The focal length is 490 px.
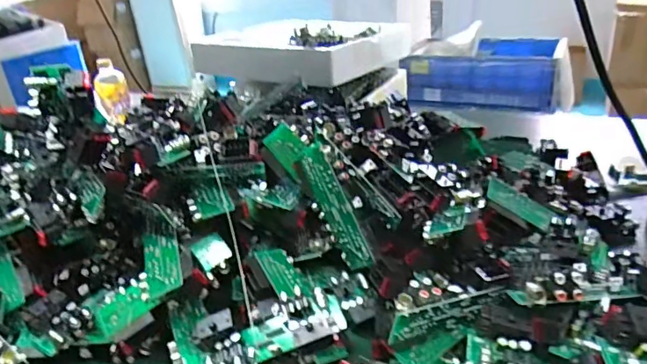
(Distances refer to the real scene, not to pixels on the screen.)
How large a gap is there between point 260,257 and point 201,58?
0.680 meters

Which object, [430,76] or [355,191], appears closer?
[355,191]

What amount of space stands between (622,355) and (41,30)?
1.792m

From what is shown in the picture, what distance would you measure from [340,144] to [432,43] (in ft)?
6.298

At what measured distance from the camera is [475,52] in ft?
7.099

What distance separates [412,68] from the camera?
2188mm

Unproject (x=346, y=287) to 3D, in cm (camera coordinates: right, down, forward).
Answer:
(2.6, 11.6, 53.9)

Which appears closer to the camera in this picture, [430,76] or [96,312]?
[96,312]

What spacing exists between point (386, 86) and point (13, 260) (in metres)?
0.756

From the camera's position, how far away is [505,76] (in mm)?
1983

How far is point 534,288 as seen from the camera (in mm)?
419

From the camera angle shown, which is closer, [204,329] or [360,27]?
[204,329]

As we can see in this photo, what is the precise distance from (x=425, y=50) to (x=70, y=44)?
148.7 cm

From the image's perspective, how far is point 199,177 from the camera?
55.5 cm

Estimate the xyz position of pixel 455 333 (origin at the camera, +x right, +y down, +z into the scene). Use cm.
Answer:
(12.7, 14.6, 47.3)

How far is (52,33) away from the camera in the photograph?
1.625 meters

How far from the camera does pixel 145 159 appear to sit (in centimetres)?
49.5

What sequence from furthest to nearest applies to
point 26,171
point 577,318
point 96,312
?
point 26,171
point 96,312
point 577,318

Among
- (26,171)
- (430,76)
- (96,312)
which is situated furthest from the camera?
(430,76)

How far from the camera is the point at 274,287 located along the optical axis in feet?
1.683

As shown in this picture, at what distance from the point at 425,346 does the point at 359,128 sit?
24.3 cm

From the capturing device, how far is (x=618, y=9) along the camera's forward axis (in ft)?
8.034

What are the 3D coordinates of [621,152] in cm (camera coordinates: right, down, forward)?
(53.7, -5.3, 88.7)
